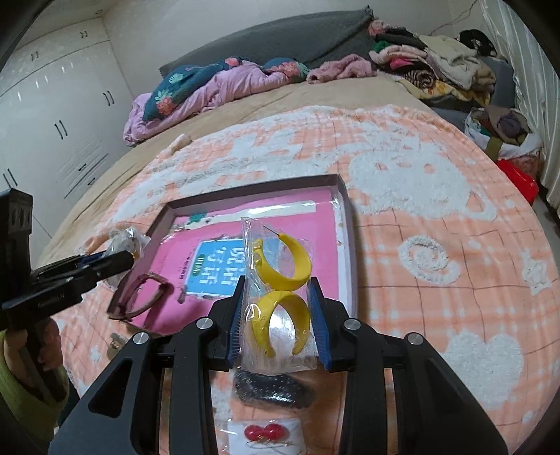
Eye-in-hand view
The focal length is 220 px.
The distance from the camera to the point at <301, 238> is 26 cm.
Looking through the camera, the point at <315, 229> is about 27 cm away.
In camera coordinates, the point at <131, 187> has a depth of 61 cm.
